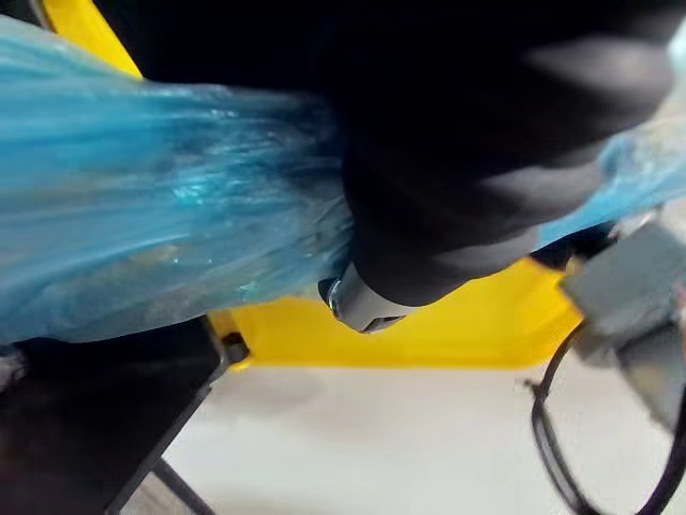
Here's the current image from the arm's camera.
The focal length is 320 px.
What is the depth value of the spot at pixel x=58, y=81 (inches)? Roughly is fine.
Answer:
3 in
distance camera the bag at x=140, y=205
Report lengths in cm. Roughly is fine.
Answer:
9 cm
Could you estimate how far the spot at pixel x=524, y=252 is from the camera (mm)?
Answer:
80 mm
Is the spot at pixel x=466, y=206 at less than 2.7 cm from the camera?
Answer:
no
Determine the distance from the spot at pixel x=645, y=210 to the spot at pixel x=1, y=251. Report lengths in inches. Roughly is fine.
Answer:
11 in
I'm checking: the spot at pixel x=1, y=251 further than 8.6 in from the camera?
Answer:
no
